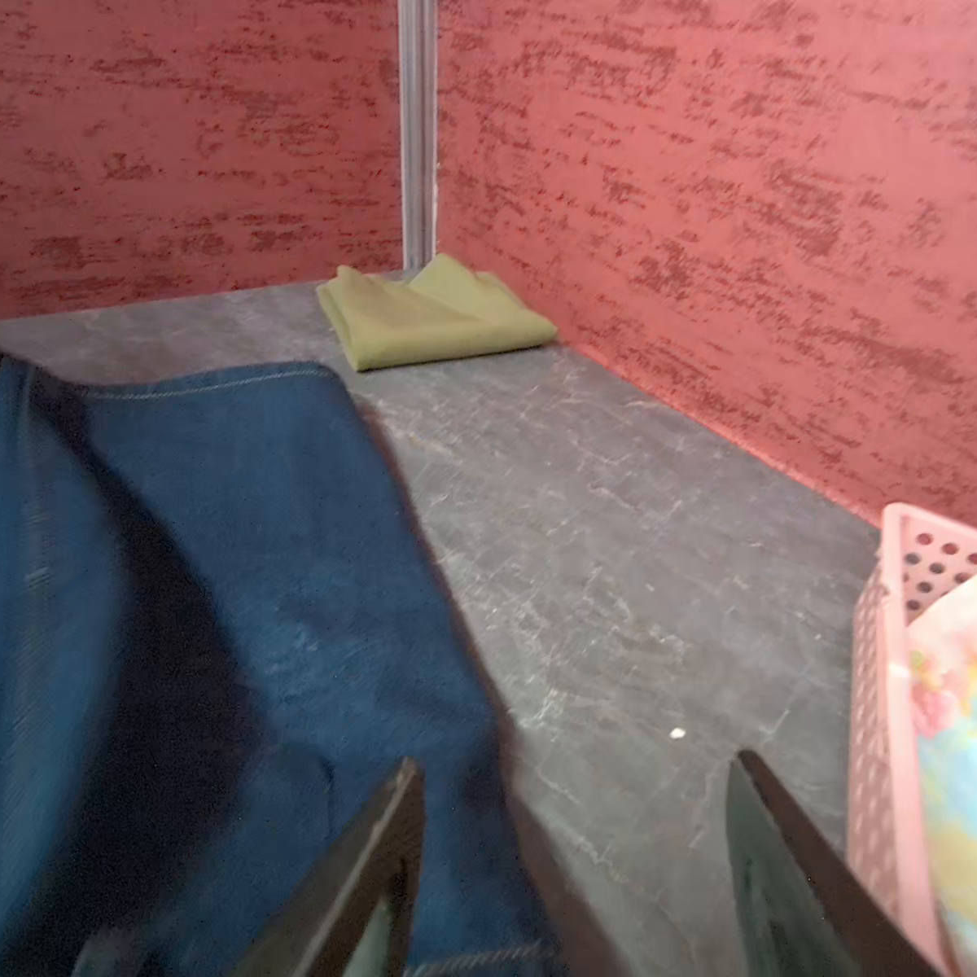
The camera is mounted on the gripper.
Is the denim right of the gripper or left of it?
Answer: Left.
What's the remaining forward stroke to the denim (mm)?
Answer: 135 mm.
